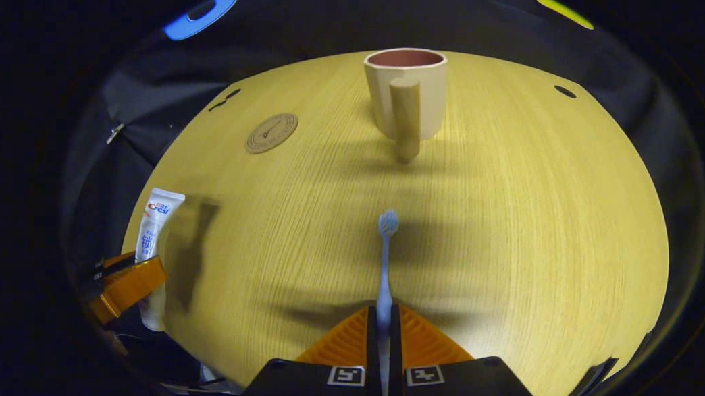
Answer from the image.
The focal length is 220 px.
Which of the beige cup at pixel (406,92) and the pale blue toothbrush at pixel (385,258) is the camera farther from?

Looks like the pale blue toothbrush.

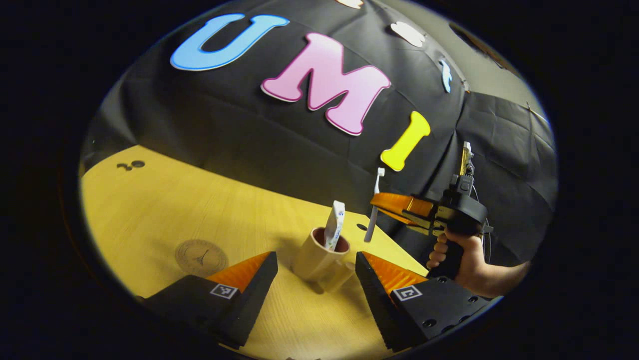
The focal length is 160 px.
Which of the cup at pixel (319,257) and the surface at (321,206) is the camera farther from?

Looks like the surface at (321,206).

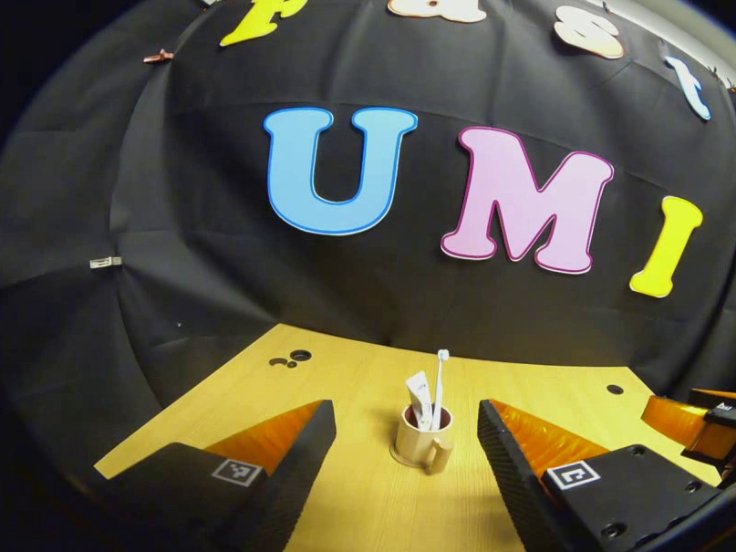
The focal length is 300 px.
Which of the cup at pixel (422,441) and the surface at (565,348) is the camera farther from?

Looks like the surface at (565,348).

